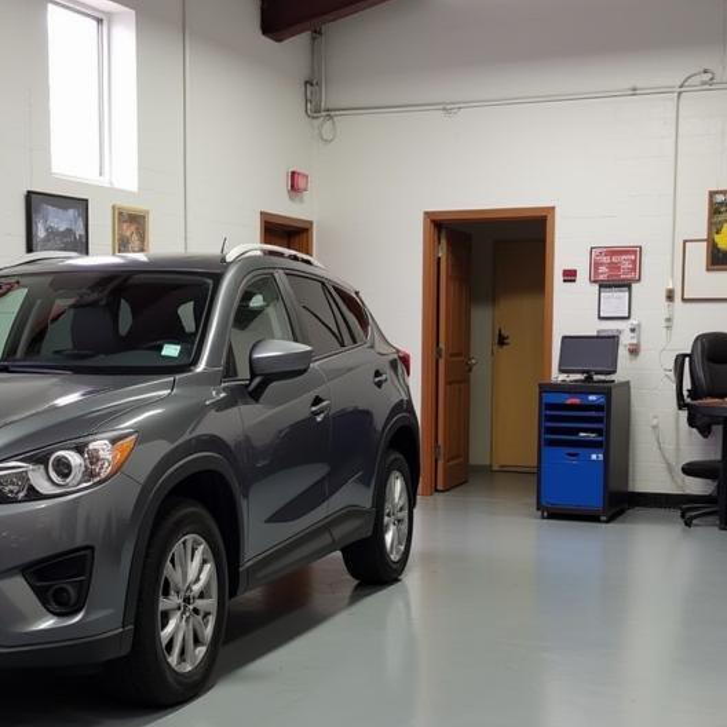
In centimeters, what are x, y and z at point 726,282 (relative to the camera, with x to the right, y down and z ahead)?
(262, -58, 917)

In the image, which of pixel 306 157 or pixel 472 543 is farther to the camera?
pixel 306 157

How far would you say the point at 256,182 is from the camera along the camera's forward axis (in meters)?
9.34

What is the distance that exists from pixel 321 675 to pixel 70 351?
145cm

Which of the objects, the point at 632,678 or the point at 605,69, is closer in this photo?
the point at 632,678

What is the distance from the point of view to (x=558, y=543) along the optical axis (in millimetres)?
7429

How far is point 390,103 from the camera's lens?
10.1 meters

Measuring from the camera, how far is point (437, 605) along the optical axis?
17.9 ft

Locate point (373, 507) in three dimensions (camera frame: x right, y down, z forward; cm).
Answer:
(4, 64, 542)

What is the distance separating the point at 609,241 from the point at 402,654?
18.3ft

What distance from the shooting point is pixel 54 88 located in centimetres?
737

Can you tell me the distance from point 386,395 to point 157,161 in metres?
3.27

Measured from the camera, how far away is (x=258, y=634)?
15.8ft

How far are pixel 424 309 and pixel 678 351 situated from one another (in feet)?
6.52

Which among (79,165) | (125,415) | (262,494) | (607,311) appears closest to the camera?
(125,415)

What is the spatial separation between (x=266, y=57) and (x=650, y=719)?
6.92m

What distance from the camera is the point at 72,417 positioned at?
3494 mm

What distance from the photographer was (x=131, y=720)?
3.64 meters

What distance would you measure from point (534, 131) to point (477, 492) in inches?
113

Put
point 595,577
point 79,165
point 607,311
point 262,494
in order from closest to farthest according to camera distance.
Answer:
point 262,494 < point 595,577 < point 79,165 < point 607,311

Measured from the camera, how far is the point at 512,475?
1112cm

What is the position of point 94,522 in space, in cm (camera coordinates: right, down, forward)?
(-76, 45, 338)

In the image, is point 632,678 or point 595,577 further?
point 595,577
